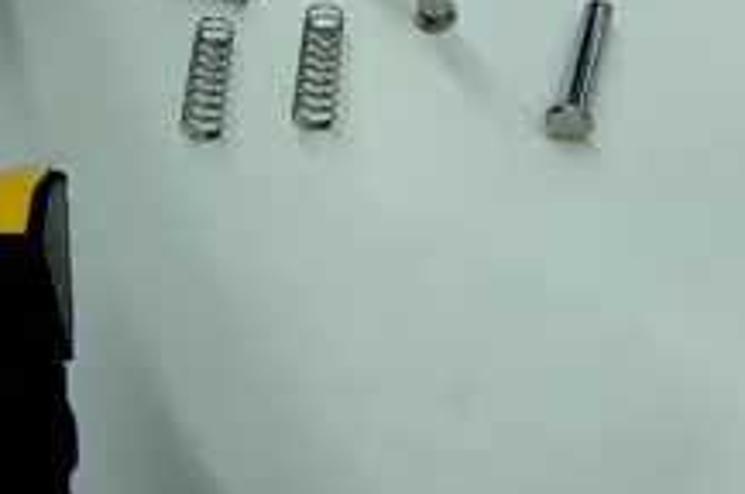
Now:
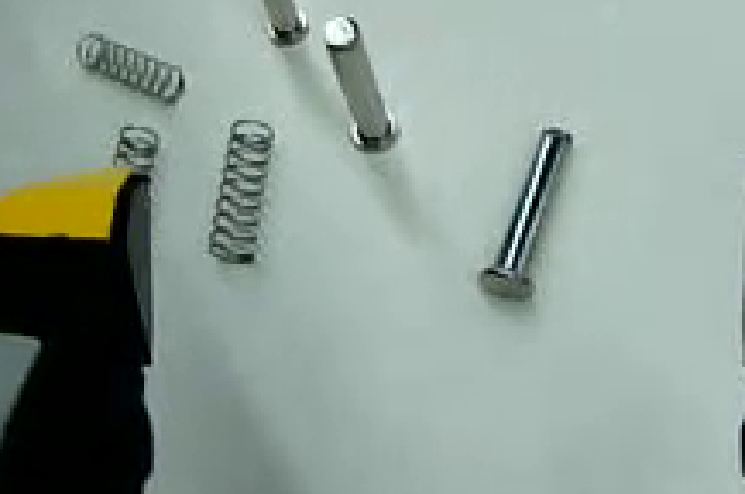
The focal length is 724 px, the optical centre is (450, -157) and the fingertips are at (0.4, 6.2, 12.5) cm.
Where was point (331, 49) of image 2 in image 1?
out of view
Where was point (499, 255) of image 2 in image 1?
[560, 98]
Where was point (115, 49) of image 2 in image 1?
out of view
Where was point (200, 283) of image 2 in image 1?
[282, 149]
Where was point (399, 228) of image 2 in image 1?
[465, 91]
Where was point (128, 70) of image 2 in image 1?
out of view
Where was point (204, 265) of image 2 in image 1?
[288, 131]
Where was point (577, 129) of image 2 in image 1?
[615, 0]
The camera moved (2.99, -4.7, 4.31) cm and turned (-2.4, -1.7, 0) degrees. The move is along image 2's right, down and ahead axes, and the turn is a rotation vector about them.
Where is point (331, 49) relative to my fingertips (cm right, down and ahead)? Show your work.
Same point in image 1: out of view, so can't triangulate
Depth by eye ≈ 21.0 cm
Right of the camera ≈ -3.6 cm
Down from the camera ≈ 6.2 cm
From the fingertips = (right, down, depth) - fingertips = (-3.6, 6.2, 21.0) - (0.4, 6.2, 12.5) = (-4.0, 0.0, 8.5) cm
Would closing now pinch that exact spot? no
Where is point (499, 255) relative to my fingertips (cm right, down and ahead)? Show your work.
Same point in image 1: (560, 98)
Lens distortion: too large to triangulate
Depth by eye ≈ 19.4 cm
Right of the camera ≈ 1.5 cm
Down from the camera ≈ 12.5 cm
From the fingertips = (right, down, depth) - fingertips = (1.5, 12.5, 19.4) - (0.4, 6.2, 12.5) = (1.1, 6.3, 6.9) cm
Would closing now pinch that exact spot? no
